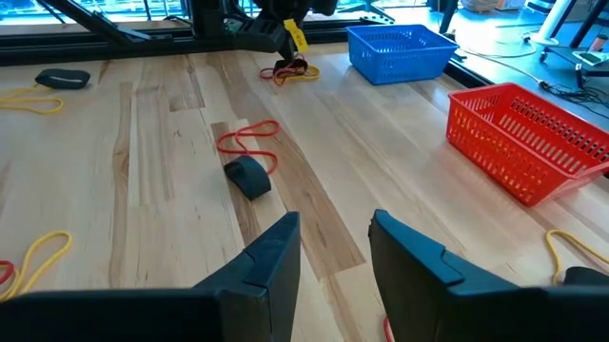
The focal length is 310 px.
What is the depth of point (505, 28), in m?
3.80
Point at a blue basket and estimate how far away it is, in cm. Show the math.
Pixel: (398, 52)
Opposite edges: (349, 55), (452, 52)
Size in the image = √((452 − 349)² + (55 − 52)²) = 103 px
Real size ≈ 16.0 cm
Distance from the camera = focal length × real size / size in the image = 310 × 16.0 / 103 = 48.2 cm
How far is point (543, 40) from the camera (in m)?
3.30
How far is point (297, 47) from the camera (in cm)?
44.6
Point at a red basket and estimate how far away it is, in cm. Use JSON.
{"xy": [544, 142], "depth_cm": 36.2}
